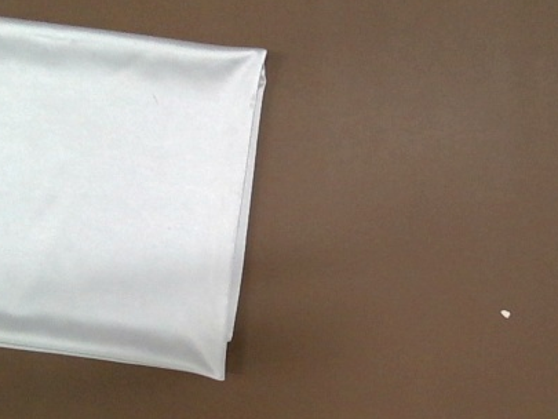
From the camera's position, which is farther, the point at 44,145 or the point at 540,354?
the point at 44,145

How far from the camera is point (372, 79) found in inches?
22.23

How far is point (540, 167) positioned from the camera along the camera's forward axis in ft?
1.813

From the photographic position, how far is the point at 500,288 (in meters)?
0.558

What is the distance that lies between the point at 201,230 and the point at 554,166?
1.255 feet

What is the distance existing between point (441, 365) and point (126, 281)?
1.173ft

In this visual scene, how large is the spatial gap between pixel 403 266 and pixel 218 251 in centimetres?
20.0

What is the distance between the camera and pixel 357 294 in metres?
0.571

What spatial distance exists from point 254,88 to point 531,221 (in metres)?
0.326

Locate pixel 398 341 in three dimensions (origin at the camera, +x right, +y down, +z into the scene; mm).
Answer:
(131, 144, 568)

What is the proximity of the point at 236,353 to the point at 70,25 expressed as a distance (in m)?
0.390

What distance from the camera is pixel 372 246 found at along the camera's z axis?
568 millimetres

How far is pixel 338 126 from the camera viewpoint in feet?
1.866

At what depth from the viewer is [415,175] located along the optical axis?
56.3 cm

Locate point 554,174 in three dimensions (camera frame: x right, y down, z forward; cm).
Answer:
(29.3, -3.8, 55.1)

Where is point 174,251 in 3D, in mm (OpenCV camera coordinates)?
(-113, 46, 584)

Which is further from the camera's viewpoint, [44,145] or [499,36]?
[44,145]

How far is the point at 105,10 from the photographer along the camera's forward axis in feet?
1.920

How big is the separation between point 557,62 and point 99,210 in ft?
1.670

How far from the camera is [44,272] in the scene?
1.950 feet
